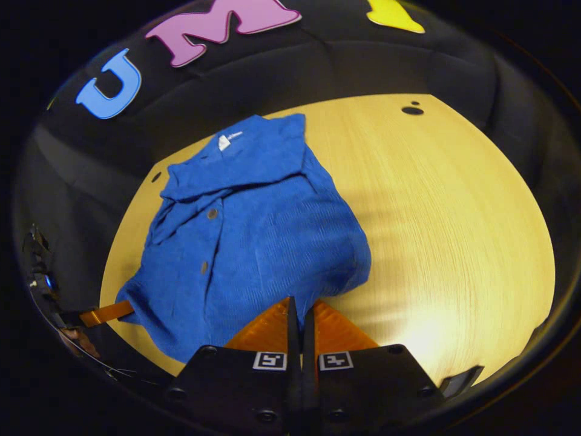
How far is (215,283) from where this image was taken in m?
0.226

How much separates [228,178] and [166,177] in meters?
0.374

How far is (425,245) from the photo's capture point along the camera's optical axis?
173 millimetres

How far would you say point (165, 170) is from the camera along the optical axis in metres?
0.583

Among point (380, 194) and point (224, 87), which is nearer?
point (380, 194)

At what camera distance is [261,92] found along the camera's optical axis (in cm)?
44.5

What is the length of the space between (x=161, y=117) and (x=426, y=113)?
78.4 cm

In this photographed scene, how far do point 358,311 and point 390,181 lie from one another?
19.1 cm

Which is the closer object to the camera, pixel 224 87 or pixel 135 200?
pixel 224 87

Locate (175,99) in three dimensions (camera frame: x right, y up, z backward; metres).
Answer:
(-0.355, 0.419, -0.409)

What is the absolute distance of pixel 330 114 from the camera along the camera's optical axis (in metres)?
0.402

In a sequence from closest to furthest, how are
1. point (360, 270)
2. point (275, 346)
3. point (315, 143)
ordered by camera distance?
point (275, 346) → point (360, 270) → point (315, 143)

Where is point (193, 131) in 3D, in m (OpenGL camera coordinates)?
(-0.343, 0.351, -0.564)

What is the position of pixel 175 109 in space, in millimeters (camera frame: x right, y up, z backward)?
(-374, 401, -449)

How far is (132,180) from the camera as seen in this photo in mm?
726

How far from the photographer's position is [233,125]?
1.706ft

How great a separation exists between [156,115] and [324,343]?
75.9 centimetres

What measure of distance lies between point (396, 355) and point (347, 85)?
0.626m

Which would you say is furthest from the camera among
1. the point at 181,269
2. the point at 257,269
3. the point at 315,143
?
the point at 315,143

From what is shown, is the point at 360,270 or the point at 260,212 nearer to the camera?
the point at 360,270

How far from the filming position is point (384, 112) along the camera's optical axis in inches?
13.57

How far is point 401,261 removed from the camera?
6.90 inches

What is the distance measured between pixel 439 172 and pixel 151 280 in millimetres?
518
